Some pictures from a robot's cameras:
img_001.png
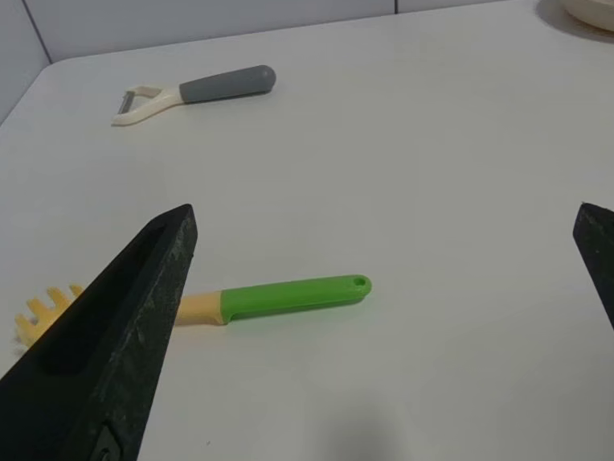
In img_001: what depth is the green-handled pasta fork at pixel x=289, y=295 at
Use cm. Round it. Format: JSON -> {"value_cm": 26}
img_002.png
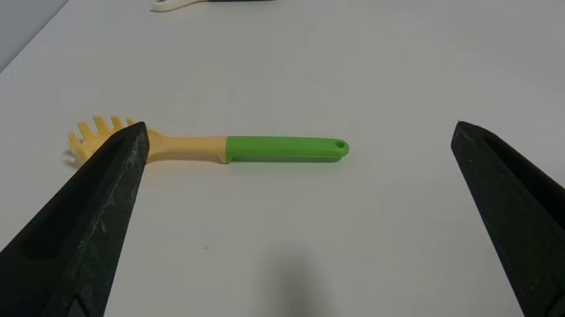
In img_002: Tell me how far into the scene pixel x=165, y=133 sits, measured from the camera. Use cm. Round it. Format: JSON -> {"value_cm": 29}
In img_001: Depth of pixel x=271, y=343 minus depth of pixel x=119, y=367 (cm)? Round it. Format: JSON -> {"value_cm": 18}
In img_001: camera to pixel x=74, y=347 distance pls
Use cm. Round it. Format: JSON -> {"value_cm": 8}
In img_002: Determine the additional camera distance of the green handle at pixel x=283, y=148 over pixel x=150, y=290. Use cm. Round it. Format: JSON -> {"value_cm": 5}
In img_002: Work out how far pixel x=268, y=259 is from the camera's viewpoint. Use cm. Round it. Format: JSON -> {"value_cm": 22}
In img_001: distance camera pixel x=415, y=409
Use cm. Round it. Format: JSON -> {"value_cm": 23}
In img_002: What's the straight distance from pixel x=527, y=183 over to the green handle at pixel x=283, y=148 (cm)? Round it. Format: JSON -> {"value_cm": 17}
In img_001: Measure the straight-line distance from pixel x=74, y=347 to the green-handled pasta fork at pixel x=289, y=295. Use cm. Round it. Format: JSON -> {"value_cm": 18}
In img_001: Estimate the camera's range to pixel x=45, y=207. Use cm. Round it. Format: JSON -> {"value_cm": 38}
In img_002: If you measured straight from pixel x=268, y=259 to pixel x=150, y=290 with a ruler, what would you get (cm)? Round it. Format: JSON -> {"value_cm": 6}
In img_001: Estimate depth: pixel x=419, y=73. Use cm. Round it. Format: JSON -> {"value_cm": 47}
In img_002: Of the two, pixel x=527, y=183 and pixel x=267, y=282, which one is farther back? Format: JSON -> {"value": "pixel x=267, y=282"}
